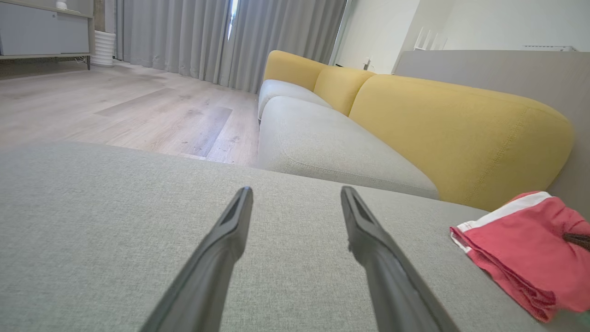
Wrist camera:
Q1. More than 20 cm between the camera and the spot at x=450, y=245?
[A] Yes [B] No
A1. A

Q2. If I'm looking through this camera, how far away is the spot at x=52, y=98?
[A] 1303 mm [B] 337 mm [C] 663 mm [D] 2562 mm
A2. A

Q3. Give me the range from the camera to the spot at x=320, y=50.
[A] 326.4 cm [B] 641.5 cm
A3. A

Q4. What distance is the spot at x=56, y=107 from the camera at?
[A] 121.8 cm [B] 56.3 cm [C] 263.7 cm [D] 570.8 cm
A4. A

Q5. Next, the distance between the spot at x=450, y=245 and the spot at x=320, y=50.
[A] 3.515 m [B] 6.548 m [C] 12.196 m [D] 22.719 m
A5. A

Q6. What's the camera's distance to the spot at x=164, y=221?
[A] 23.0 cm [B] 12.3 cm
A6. A

